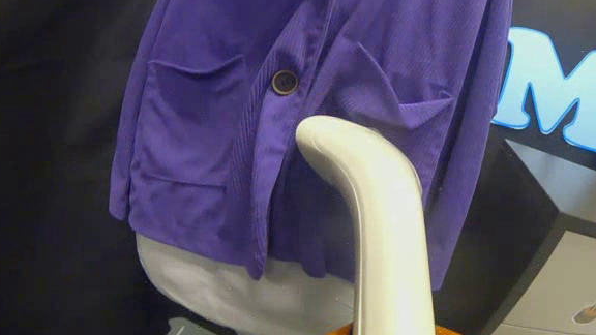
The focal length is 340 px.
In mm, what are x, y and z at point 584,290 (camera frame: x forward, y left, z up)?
(226, -274, -143)

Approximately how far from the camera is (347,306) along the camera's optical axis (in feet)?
1.071

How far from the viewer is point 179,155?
1.144 ft

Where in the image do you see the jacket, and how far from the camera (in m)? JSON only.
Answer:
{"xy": [330, 56], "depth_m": 0.262}

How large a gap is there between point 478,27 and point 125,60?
810mm

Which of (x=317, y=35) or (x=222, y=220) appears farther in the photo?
(x=222, y=220)

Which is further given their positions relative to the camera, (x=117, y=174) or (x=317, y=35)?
(x=117, y=174)

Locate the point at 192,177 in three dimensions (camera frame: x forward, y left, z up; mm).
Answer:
(347, 112, -10)

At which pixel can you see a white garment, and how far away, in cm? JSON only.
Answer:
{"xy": [257, 294], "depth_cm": 36.3}

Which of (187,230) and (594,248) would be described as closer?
(594,248)

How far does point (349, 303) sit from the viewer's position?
1.064 feet

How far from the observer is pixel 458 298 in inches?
15.14

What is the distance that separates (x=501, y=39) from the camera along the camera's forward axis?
0.830 ft

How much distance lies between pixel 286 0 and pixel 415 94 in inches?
6.00

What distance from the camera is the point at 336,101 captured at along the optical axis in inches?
10.72

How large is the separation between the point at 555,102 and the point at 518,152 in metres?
0.403

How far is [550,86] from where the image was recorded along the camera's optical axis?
0.627 m

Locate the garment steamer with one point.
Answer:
(390,284)

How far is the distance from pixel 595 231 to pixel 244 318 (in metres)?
0.402

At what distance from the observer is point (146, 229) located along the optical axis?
395mm
